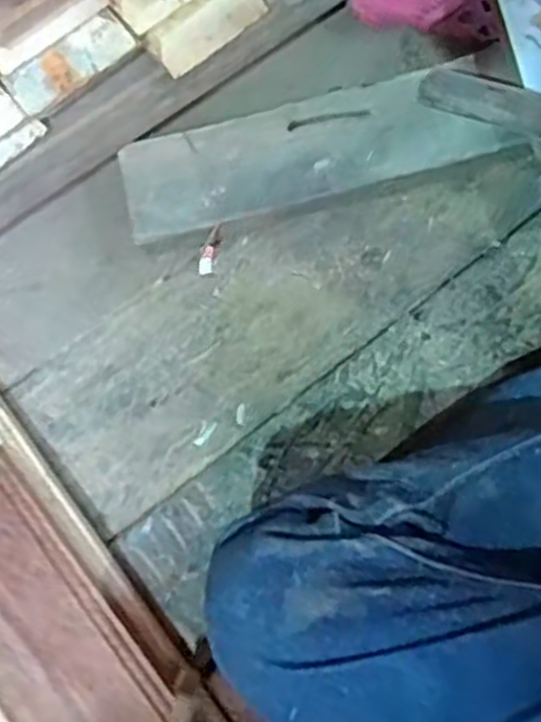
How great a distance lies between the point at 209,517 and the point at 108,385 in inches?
5.72

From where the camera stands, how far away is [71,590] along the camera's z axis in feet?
2.161

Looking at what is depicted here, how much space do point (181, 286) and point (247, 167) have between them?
12.6cm

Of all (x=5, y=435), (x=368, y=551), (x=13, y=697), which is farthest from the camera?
(x=5, y=435)

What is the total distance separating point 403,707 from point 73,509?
1.086ft

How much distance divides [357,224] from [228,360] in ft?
0.552

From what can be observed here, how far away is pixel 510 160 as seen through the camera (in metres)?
0.713

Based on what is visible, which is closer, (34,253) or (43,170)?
(43,170)

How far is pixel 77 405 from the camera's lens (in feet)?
2.458

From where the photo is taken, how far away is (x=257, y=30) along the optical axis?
2.238 feet

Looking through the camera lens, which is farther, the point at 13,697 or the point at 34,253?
the point at 34,253

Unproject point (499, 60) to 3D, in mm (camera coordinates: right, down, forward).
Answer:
(205, -268, 663)

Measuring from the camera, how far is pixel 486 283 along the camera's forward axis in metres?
0.704

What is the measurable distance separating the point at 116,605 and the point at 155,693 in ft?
0.217

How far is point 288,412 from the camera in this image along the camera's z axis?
71.6cm

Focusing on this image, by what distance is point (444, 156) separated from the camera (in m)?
0.673

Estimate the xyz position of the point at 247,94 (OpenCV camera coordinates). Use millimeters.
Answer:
(-25, -277, 804)

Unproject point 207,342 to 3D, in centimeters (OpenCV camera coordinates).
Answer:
(-5.3, -2.2, 74.2)

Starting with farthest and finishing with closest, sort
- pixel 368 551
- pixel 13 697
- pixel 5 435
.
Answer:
pixel 5 435
pixel 13 697
pixel 368 551

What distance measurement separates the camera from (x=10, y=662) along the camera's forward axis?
65.4cm

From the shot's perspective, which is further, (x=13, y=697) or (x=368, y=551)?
(x=13, y=697)

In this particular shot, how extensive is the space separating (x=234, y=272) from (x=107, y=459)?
0.189m

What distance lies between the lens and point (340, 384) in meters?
0.712
